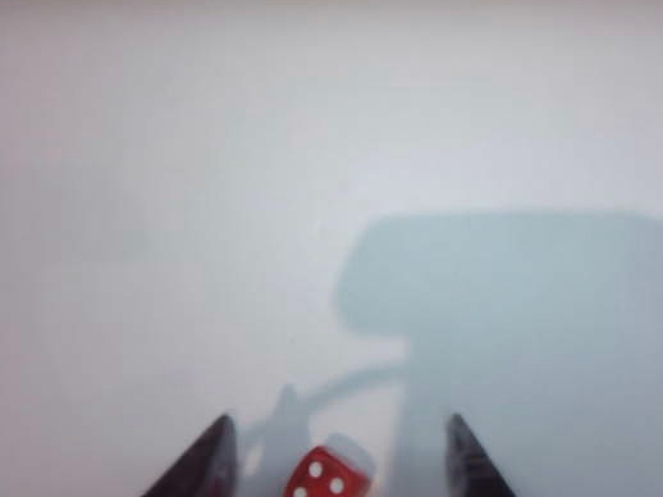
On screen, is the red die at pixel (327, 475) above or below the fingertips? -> below
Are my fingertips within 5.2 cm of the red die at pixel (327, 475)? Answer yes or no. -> yes
